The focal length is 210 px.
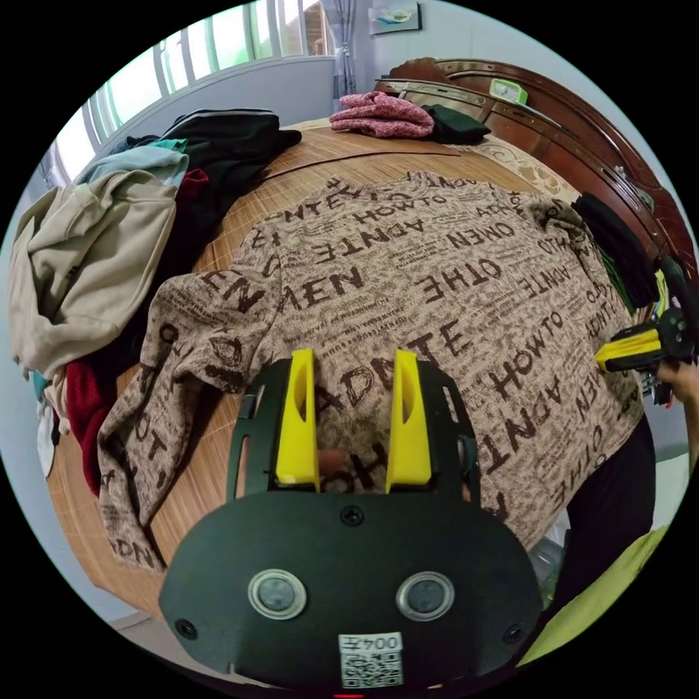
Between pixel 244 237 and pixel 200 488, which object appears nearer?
pixel 200 488

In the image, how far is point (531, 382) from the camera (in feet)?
0.659

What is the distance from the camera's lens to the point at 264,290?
23.0 centimetres

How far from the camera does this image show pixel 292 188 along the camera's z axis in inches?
14.98

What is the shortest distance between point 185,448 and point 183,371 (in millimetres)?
105

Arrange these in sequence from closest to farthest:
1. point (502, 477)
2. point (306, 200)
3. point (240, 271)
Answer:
point (502, 477) < point (240, 271) < point (306, 200)

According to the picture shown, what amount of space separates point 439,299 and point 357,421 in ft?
0.600

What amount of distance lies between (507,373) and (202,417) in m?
0.376

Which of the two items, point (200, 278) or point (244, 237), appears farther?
point (244, 237)

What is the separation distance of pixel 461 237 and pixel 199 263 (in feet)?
1.604

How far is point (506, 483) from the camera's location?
0.163m

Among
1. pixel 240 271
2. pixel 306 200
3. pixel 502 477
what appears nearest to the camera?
pixel 502 477

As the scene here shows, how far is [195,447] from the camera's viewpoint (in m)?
0.190

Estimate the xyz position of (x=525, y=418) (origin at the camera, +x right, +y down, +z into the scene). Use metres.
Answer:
(0.207, 0.074, 0.186)

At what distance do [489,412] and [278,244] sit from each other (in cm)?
36.2

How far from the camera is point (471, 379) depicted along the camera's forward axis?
20.9 cm

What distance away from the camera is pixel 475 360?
0.711 feet

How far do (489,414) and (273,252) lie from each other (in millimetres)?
355

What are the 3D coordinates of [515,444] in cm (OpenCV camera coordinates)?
(18.8, 10.1, 17.8)

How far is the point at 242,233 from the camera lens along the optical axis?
1.064ft

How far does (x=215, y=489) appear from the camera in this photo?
0.174 meters

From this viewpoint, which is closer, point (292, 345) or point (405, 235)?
point (292, 345)

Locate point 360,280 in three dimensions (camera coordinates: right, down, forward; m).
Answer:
(0.010, -0.101, 0.261)
